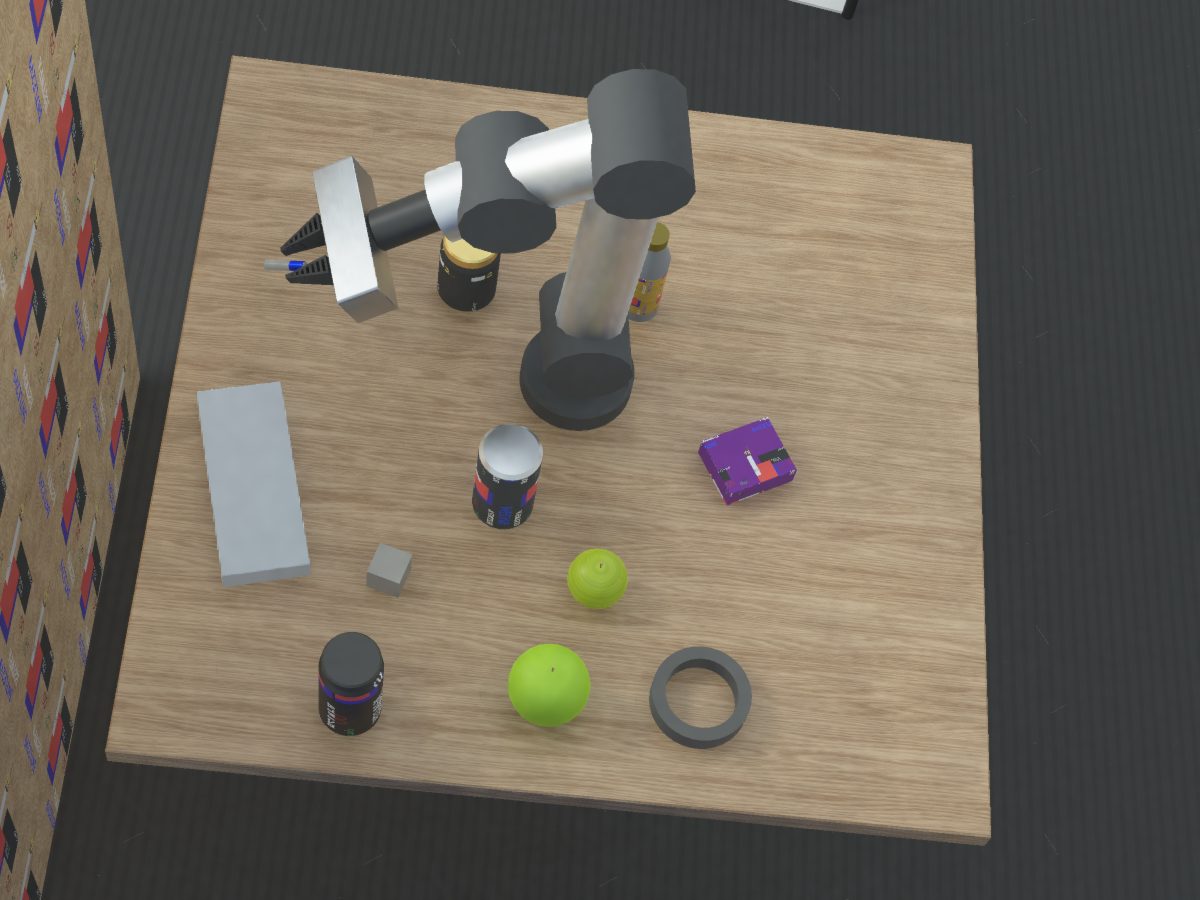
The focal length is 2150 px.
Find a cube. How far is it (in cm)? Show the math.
Pixel: (389, 570)
Opposite edges: (381, 591), (396, 549)
Span in pixels = √((396 - 381)² + (591 - 549)²) = 45 px
True span ≈ 4.7 cm
Depth = focal length × true span / span in pixels = 2150 × 4.7 / 45 = 224.6 cm
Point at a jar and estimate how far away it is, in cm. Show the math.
Pixel: (466, 275)
Opposite edges: (438, 271), (496, 279)
Span in pixels = √((496 - 438)² + (279 - 271)²) = 59 px
True span ≈ 6.5 cm
Depth = focal length × true span / span in pixels = 2150 × 6.5 / 59 = 236.9 cm
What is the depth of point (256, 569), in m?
2.213
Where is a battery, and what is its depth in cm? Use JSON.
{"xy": [283, 265], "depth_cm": 214.7}
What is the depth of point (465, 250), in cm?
233.8
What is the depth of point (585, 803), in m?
2.182
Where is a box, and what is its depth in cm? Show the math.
Pixel: (252, 484)
Opposite edges: (209, 489), (295, 477)
Span in pixels = √((295 - 209)² + (489 - 477)²) = 87 px
True span ≈ 9.0 cm
Depth = focal length × true span / span in pixels = 2150 × 9.0 / 87 = 222.4 cm
